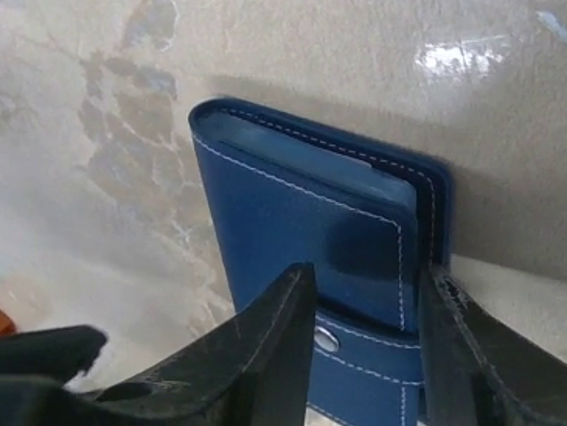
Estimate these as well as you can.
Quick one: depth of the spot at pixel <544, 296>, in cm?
14.1 centimeters
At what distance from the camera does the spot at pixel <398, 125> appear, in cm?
14.2 centimeters
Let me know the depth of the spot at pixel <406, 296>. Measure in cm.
14.5 centimeters
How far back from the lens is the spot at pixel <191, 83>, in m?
0.184 meters
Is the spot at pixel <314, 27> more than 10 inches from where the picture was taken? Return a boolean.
false
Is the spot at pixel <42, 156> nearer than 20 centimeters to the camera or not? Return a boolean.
false
